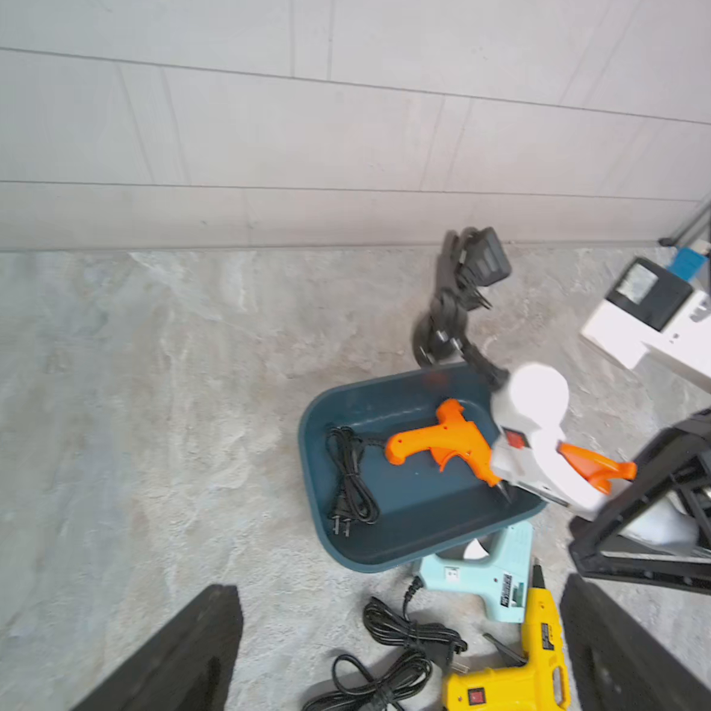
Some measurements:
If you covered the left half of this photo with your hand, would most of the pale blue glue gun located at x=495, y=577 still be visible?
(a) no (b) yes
b
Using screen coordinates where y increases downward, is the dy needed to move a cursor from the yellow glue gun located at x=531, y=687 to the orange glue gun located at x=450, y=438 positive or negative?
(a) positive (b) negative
b
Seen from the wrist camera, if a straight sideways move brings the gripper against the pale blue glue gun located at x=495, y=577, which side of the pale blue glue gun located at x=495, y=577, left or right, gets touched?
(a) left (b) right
a
